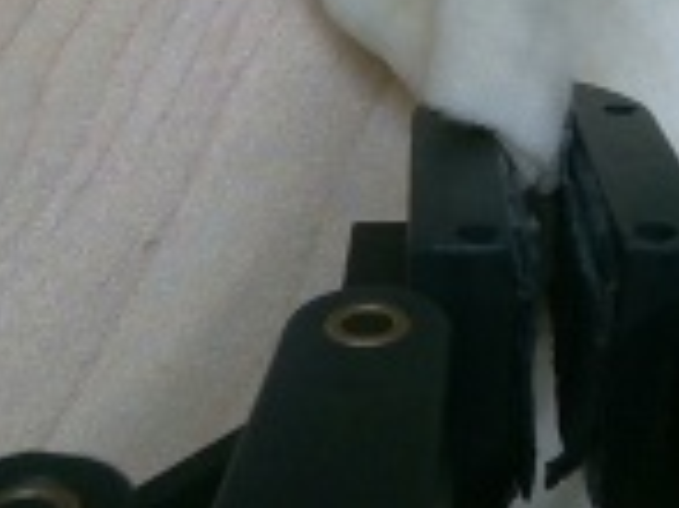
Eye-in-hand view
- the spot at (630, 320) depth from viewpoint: 3.0 inches
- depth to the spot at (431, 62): 3.9 inches
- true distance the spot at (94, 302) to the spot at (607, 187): 2.3 inches
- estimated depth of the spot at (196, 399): 4.4 inches
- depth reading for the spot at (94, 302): 4.5 inches
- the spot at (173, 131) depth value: 4.7 inches
